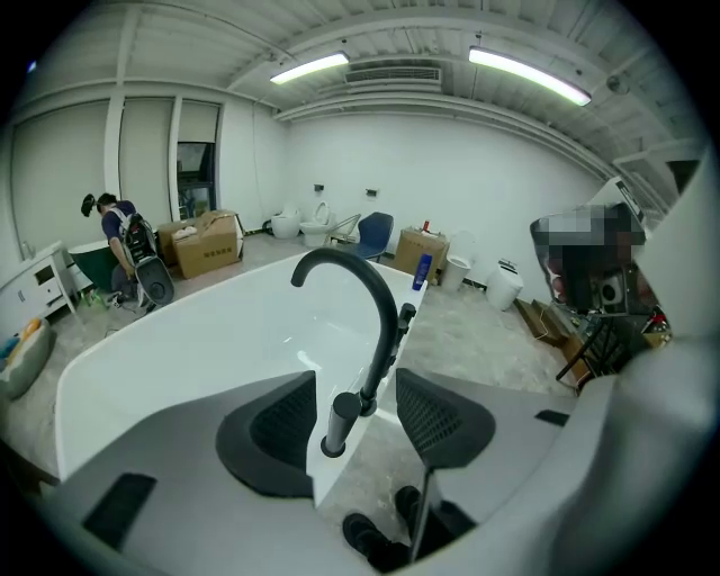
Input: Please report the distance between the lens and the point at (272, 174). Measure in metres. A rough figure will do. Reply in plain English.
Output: Measured from the camera, the point at (272, 174) is 3.0 meters away.
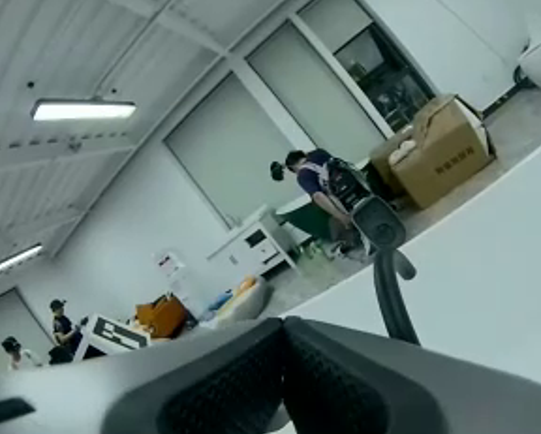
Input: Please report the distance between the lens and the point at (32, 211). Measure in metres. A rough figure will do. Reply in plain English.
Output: Measured from the camera, the point at (32, 211) is 3.5 meters away.
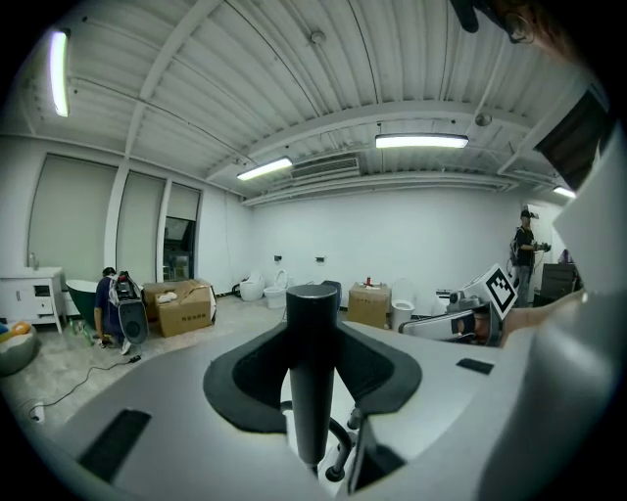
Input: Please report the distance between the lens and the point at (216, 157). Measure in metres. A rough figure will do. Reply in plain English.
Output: Measured from the camera, the point at (216, 157) is 2.2 meters away.
